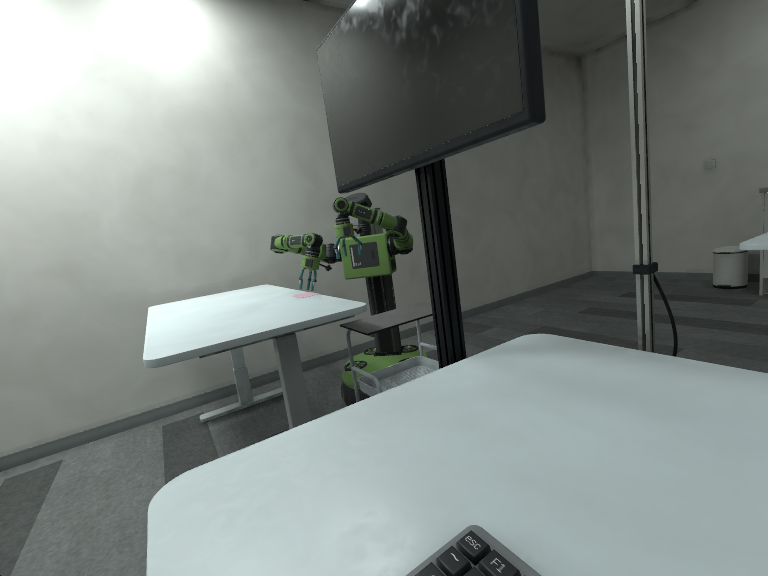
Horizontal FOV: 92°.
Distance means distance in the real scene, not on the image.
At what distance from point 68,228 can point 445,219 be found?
95.00 inches

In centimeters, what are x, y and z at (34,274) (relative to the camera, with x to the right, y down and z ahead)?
(-194.1, -7.5, 206.8)

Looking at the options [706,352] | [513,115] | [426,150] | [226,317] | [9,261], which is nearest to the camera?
[513,115]

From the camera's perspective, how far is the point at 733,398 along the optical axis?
0.44m

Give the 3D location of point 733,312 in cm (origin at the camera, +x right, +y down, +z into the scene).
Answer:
(270.7, 19.0, 288.5)

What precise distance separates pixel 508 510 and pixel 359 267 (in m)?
1.77

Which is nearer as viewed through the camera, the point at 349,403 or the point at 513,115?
the point at 513,115

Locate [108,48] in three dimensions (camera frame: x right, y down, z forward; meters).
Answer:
(-1.614, -1.403, 2.181)

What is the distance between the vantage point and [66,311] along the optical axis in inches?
84.64

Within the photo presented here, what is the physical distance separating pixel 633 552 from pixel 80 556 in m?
1.84

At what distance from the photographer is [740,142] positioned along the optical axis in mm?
3542

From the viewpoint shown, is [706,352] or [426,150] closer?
[426,150]

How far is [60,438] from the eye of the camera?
2159 mm

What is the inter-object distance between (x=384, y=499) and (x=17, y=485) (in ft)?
8.25

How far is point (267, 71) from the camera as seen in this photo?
2.66 metres

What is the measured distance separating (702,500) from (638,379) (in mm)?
237

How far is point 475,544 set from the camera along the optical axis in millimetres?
263

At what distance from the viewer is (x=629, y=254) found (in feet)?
14.96

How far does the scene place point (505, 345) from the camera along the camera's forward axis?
72.2cm

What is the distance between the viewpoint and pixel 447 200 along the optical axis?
68.9 centimetres

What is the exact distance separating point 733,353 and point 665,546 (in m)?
2.69

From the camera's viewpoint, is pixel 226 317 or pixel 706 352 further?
pixel 706 352

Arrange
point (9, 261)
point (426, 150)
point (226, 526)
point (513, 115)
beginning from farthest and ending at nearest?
point (9, 261) > point (426, 150) > point (513, 115) > point (226, 526)
